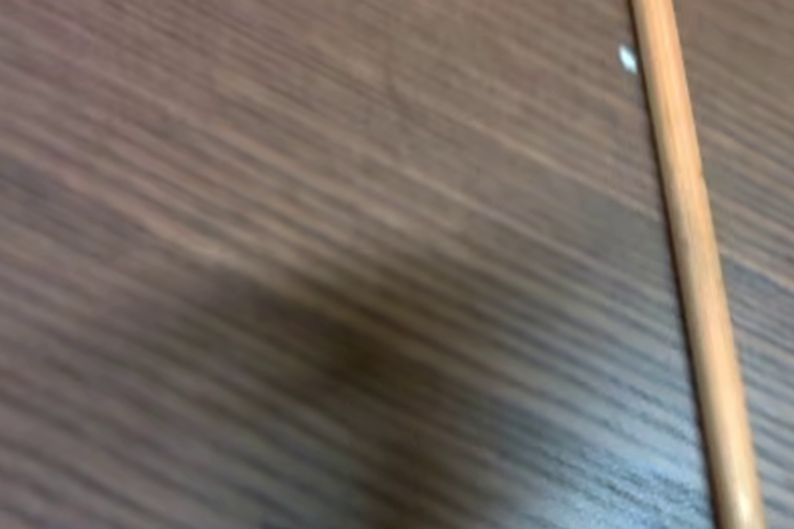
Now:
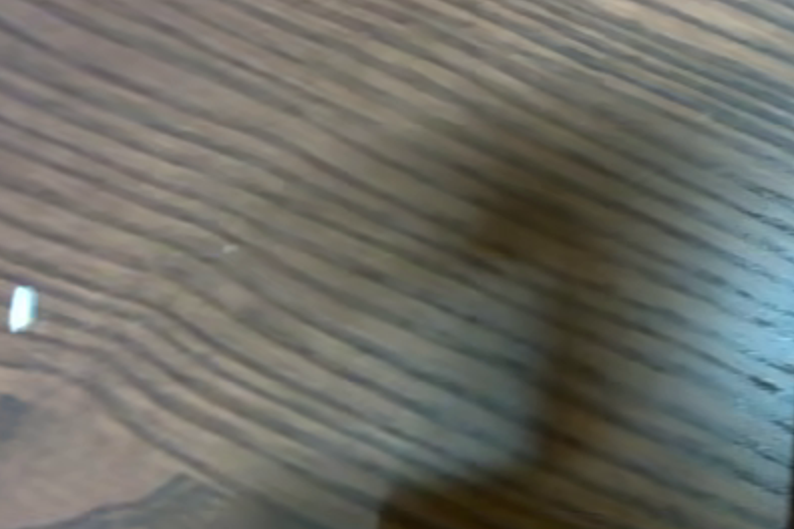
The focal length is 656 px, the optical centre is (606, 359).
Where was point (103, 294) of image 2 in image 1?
out of view
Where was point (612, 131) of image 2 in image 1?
[405, 463]
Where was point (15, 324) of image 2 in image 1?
out of view
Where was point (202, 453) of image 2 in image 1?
out of view
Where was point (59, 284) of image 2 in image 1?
out of view
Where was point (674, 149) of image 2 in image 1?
[462, 482]
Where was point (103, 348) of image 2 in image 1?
out of view
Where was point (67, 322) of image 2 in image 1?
out of view
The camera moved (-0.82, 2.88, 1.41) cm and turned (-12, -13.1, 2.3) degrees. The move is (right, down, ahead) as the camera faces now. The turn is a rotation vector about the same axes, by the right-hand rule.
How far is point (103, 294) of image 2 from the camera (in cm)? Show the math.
Same point in image 1: out of view, so can't triangulate
Estimated depth ≈ 10.1 cm
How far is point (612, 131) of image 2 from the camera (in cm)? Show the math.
Same point in image 1: (405, 463)
Lens distortion: small
Without the rotation = (405, 463) rotated by (12, 13.1, -2.3) degrees = (564, 327)
Disparity in y = 327 − 131 = 196 px
Pixels from centre = 327 − 359 = -32 px
Depth = (focal length × move down − pixels from centre × move ahead) / disparity = (656 × 2.88 − (-32) × 1.41) / 196 = (1889.28 − (-45.12)) / 196 = 1934.4 / 196 = 9.9 cm
